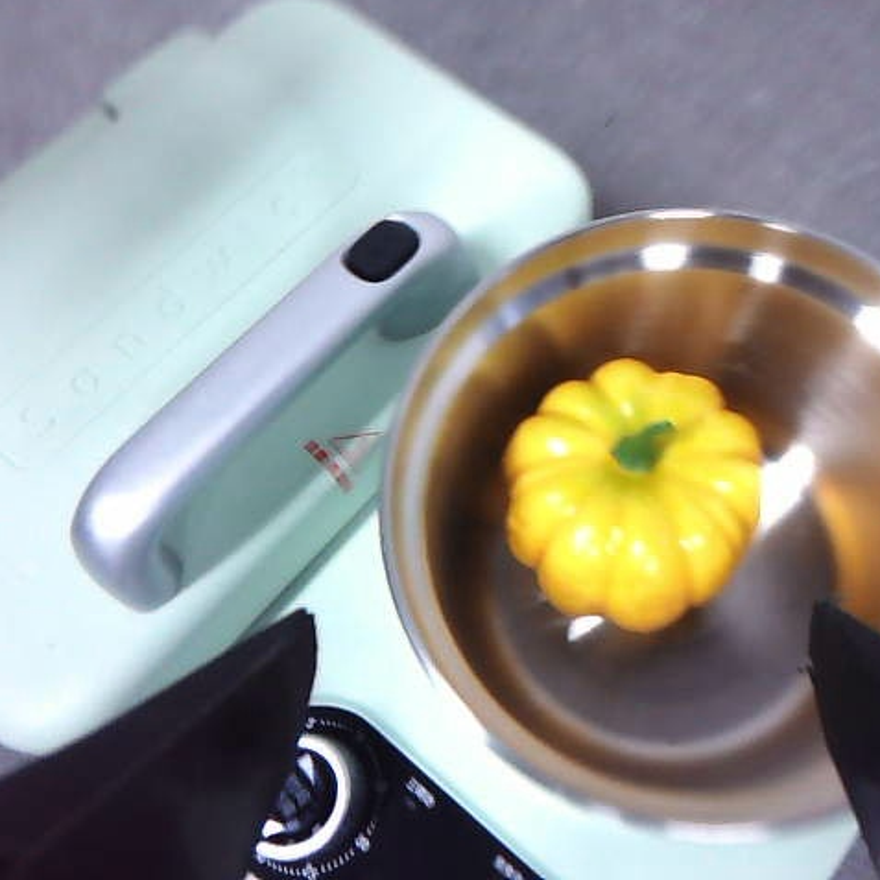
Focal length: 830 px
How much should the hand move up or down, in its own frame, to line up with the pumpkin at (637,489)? down 2.8 cm
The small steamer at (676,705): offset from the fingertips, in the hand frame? right 3.4 cm, down 9.3 cm and forward 9.8 cm
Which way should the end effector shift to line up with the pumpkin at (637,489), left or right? right
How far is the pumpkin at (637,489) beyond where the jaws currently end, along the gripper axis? about 10.9 cm
